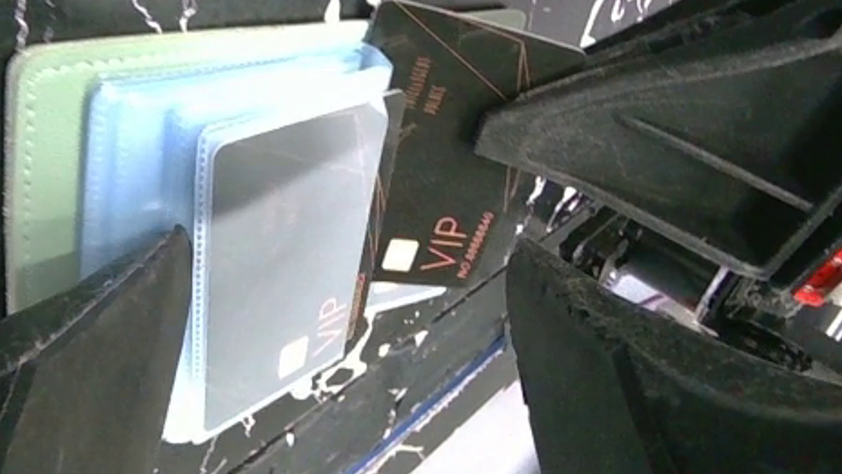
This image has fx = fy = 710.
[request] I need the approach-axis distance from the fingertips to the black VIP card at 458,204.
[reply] Approx. 3.7 centimetres
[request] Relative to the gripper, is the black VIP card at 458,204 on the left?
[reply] No
